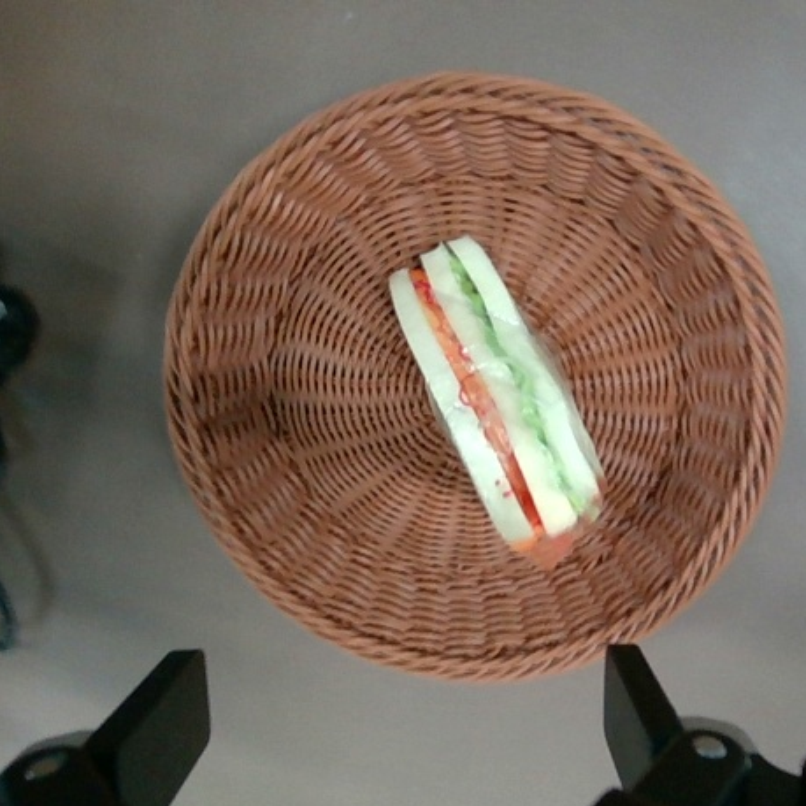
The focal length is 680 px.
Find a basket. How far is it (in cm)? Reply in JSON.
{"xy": [281, 527], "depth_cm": 36.7}
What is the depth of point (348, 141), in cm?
29.3
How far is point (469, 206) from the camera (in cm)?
33.1
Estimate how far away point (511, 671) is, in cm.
35.9
